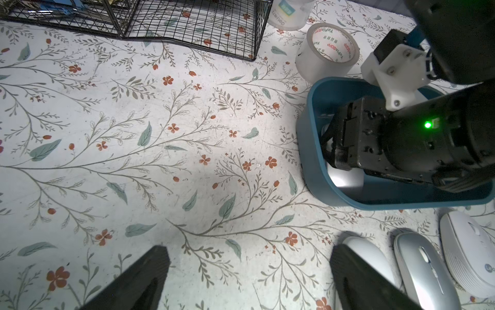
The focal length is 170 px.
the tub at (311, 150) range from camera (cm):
21.0
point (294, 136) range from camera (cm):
27.0
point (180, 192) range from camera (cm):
21.5
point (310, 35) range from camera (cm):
29.0
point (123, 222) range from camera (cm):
19.4
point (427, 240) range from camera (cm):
22.9
